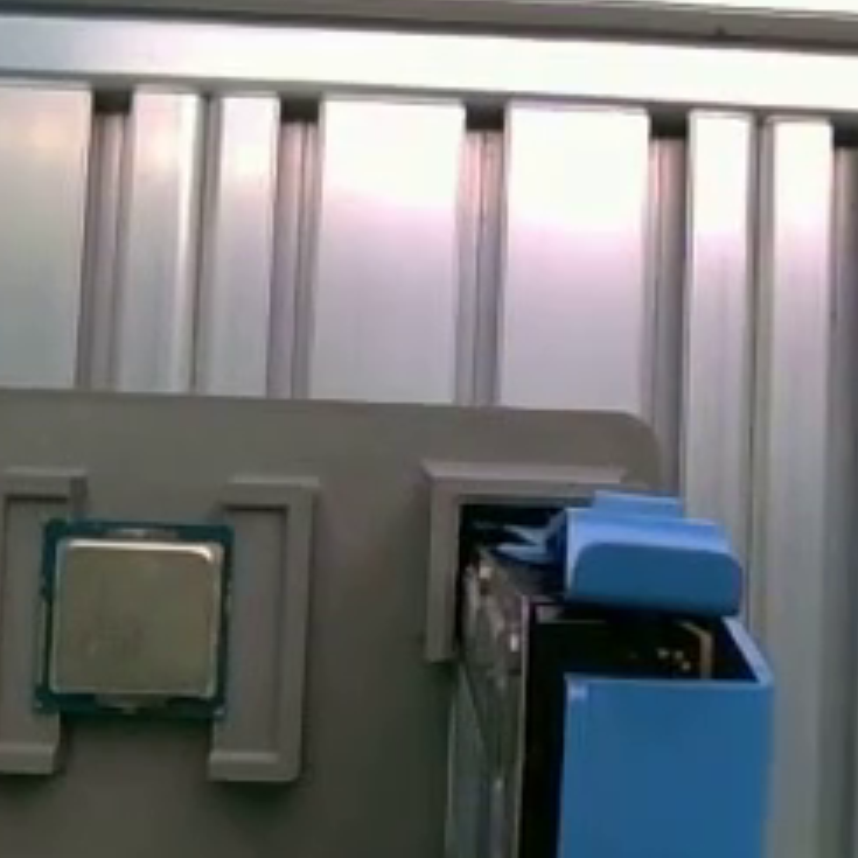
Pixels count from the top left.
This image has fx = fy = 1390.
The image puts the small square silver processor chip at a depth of 26.2 centimetres.
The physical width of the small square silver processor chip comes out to 3.2 centimetres.
